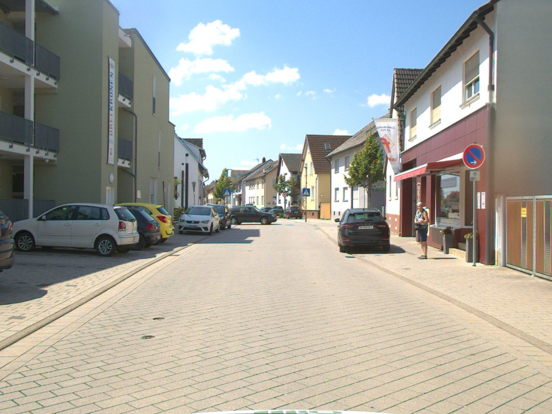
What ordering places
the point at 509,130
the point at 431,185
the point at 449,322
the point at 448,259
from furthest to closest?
the point at 431,185 → the point at 448,259 → the point at 509,130 → the point at 449,322

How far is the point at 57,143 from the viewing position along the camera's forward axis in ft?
80.3

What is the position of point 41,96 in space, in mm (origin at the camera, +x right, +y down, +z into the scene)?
(-10500, -4733, 24761)

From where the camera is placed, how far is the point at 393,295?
31.6 feet

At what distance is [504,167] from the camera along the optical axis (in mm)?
14641

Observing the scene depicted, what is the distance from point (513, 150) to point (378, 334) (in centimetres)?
977

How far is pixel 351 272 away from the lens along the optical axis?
13213 millimetres

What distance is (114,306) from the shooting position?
8.26m

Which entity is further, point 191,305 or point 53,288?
point 53,288

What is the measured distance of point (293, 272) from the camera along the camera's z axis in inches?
500

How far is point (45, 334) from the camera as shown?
6.63 metres

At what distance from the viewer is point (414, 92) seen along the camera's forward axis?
995 inches

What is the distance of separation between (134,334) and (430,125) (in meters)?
18.5

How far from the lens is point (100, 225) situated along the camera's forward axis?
16.1 meters

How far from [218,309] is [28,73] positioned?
58.4ft

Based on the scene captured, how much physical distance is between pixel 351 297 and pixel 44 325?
4741 millimetres

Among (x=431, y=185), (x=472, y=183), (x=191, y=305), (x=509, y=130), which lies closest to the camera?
(x=191, y=305)

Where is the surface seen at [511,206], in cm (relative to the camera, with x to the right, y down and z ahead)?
(582, -2, 1387)

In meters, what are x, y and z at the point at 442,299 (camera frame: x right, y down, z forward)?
(2.81, 1.49, 9.48)

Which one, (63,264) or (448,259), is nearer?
(63,264)

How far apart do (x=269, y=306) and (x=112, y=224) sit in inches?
362

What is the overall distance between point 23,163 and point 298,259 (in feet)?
57.9

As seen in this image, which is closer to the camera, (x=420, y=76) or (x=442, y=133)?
(x=442, y=133)
